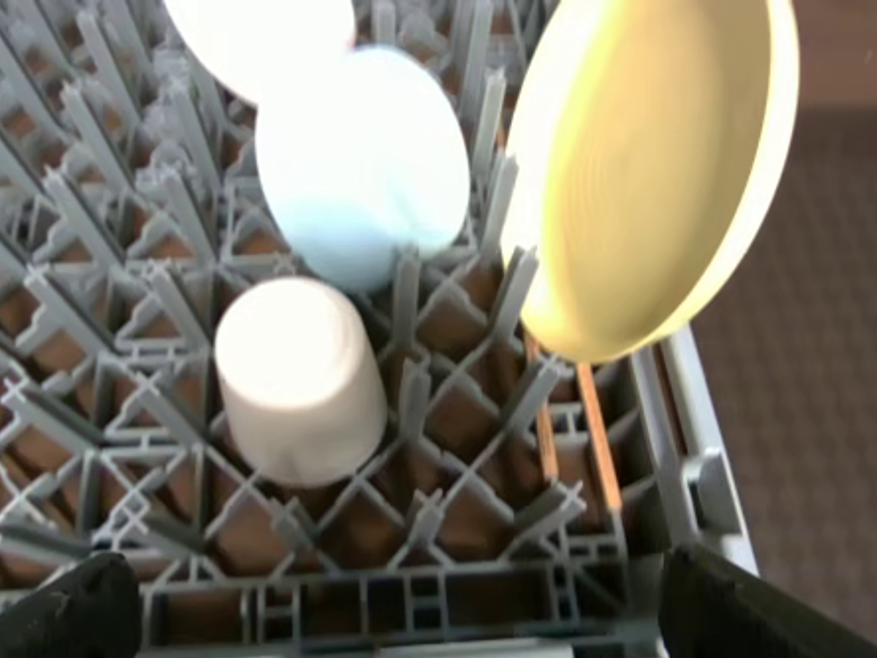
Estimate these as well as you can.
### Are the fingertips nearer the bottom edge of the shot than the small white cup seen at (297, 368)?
Yes.

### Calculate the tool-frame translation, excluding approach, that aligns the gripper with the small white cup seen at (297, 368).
Move the gripper 3.4 cm to the left and 3.7 cm down.

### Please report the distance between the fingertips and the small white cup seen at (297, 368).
15.1 cm away.

